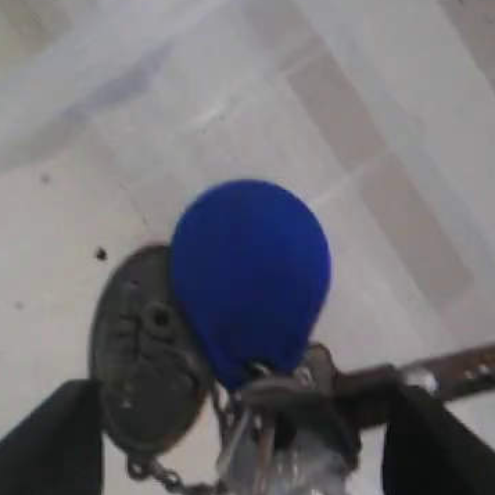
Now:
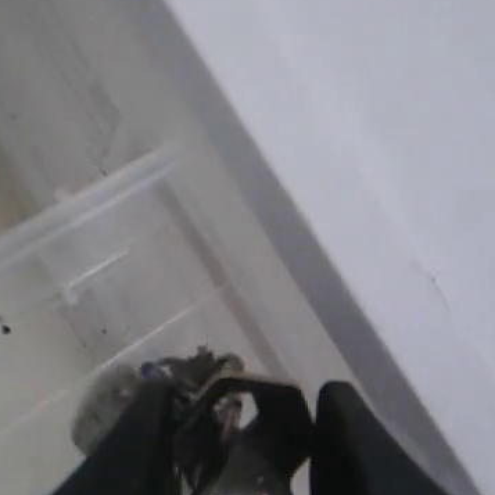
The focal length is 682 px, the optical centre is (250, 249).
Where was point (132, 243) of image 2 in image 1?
[199, 78]
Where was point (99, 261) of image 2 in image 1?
[158, 103]
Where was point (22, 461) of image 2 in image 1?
[84, 358]
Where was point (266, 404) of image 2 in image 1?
moved
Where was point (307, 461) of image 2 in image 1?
on the gripper
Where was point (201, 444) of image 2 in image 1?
moved
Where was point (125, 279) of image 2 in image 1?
[193, 127]
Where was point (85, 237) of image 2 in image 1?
[137, 72]
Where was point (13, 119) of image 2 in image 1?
out of view
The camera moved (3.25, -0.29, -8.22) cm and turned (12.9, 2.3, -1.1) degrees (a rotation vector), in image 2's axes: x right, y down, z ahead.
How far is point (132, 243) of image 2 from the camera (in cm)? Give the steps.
Match in image 1: (199, 78)
Lens distortion: small
Without the rotation = (199, 78) rotated by (-12.9, -2.3, 1.1) degrees = (175, 234)
Parallax in x = 175 - 132 = 43 px
Pixels from centre = 175 - 250 = -75 px
Depth = (focal length * move right - pixels from centre * move ahead) / parallax = (682 * 3.25 - (-75) * (-8.22)) / 43 = (2216.5 - 616.5) / 43 = 1600 / 43 = 37.2 cm
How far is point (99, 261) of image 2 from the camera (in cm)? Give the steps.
Match in image 1: (158, 103)
Lens distortion: small
Without the rotation = (158, 103) rotated by (-12.9, -2.3, 1.1) degrees = (134, 256)
Parallax in x = 134 - 99 = 35 px
Pixels from centre = 134 - 250 = -116 px
Depth = (focal length * move right - pixels from centre * move ahead) / parallax = (682 * 3.25 - (-116) * (-8.22)) / 35 = (2216.5 - 953.52) / 35 = 1262.98 / 35 = 36.1 cm
